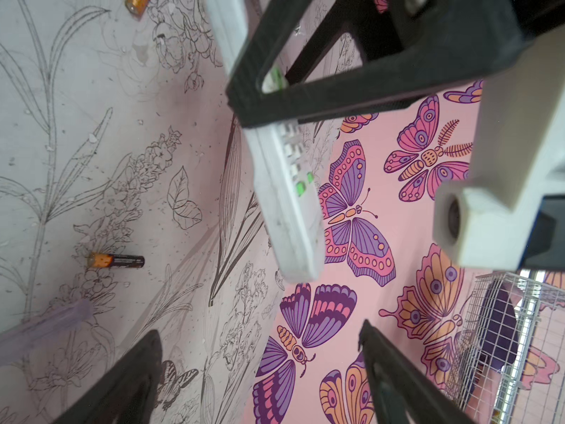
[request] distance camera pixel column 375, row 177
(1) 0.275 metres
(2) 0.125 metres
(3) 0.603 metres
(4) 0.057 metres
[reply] 3
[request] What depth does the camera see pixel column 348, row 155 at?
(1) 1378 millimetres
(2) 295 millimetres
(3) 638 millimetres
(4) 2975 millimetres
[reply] 3
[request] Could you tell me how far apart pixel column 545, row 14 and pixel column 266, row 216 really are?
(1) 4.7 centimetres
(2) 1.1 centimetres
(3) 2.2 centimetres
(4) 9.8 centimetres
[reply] 4
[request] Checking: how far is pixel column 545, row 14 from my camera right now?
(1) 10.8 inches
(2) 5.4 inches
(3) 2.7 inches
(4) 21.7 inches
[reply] 3
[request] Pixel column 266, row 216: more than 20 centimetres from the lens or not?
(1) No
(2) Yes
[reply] 1
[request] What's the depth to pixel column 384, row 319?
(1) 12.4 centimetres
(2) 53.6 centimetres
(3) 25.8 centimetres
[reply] 2
